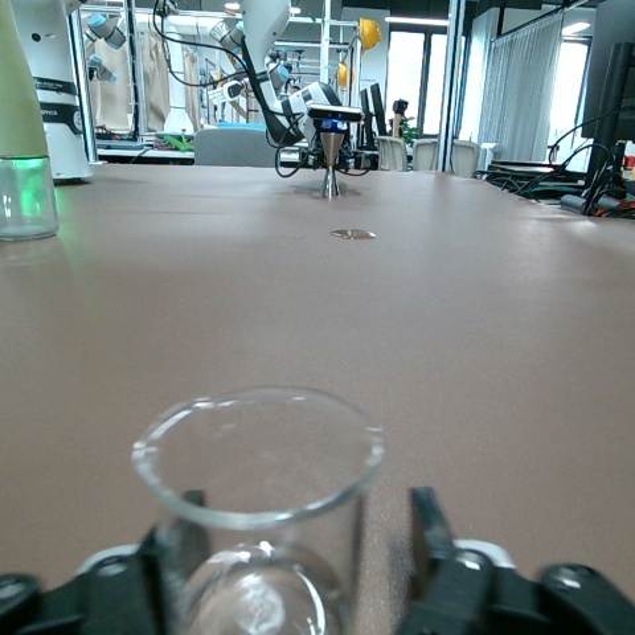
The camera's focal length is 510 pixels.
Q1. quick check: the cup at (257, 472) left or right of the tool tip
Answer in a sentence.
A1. Pretty sure it's left.

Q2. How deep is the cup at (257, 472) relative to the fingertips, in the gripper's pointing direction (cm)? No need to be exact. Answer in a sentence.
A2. It's 3 centimeters.

